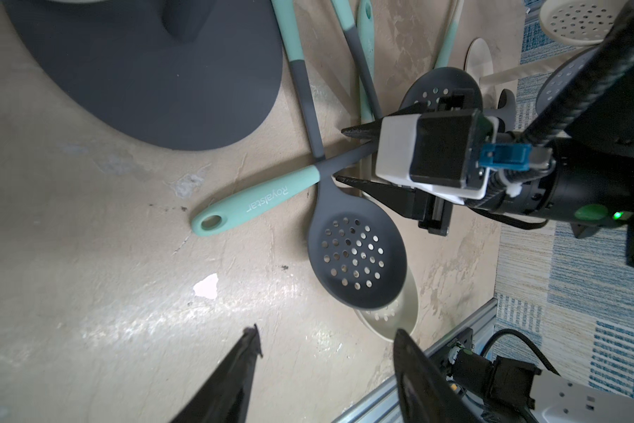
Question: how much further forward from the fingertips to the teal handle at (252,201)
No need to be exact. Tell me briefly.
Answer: Looks like 0.09 m.

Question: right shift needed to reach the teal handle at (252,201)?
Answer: no

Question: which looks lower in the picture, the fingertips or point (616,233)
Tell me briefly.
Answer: In the picture, the fingertips appear lower than point (616,233).

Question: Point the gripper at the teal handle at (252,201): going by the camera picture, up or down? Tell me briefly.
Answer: Up, in the image.

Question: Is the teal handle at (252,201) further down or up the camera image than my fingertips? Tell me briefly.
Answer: The teal handle at (252,201) is further up in the camera image.

